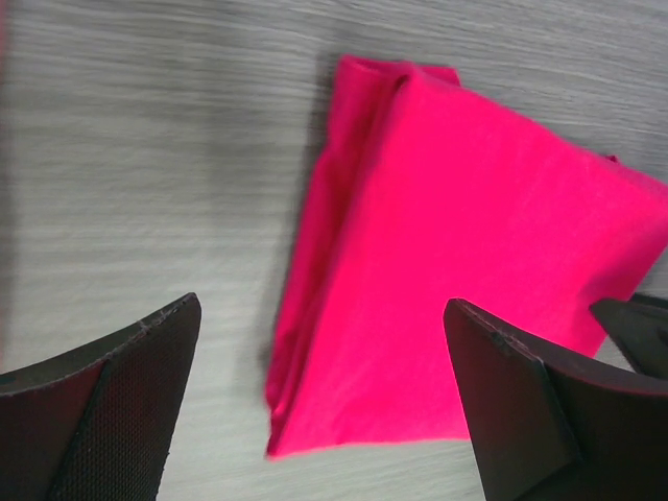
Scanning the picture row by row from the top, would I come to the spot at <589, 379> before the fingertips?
No.

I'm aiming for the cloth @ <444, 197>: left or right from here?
For the cloth @ <444, 197>, it's right.

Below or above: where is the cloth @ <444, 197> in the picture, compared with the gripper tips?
In the picture, the cloth @ <444, 197> is above the gripper tips.

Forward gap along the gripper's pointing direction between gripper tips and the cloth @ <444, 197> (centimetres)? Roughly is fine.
7 centimetres in the pointing direction.

